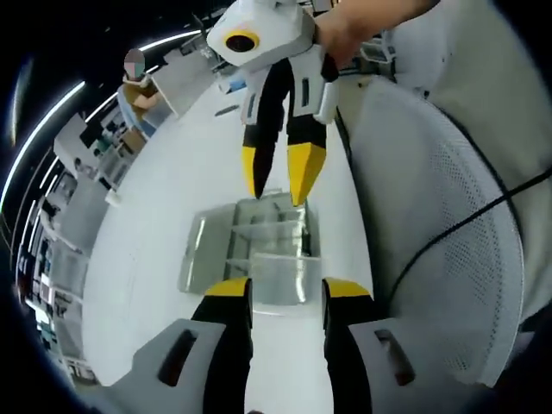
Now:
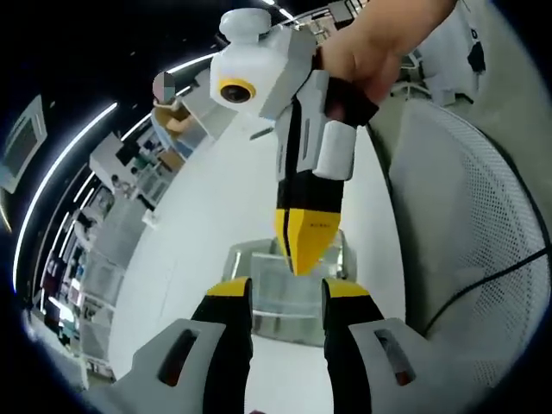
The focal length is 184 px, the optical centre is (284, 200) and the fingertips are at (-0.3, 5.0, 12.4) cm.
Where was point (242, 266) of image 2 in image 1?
[207, 233]
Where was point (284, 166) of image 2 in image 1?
[255, 113]
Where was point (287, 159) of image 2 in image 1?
[260, 108]
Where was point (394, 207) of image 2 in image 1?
[356, 183]
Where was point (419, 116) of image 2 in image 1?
[381, 97]
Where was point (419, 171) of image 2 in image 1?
[380, 147]
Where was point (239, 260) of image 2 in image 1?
[203, 227]
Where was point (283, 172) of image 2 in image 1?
[254, 118]
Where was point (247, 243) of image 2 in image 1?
[212, 209]
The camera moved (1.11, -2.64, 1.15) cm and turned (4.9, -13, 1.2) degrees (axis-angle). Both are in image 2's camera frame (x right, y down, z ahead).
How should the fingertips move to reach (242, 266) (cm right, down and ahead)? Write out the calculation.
Match in image 1: (207, 233)
Lens distortion: too large to triangulate
Estimated depth ~ 32.8 cm
Right of the camera ~ -7.9 cm
Down from the camera ~ 12.6 cm
Offset = (right, down, depth) - fingertips = (-7.9, 12.6, 32.8) - (-0.3, 5.0, 12.4) = (-7.6, 7.6, 20.4) cm
Between the fingers? no
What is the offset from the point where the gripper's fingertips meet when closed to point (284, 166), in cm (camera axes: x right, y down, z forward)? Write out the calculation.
Match in image 1: (255, 113)
Lens distortion: too large to triangulate
Estimated depth ~ 14.7 cm
Right of the camera = (x - centre x) * depth / focal length = (284 - 284) * 14.7 / 184 = 0.0 cm
Down from the camera = (y - centre y) * depth / focal length = (166 - 200) * 14.7 / 184 = -2.7 cm
Offset = (right, down, depth) - fingertips = (0.0, -2.7, 14.7) - (-0.3, 5.0, 12.4) = (0.3, -7.7, 2.3) cm
Between the fingers? no
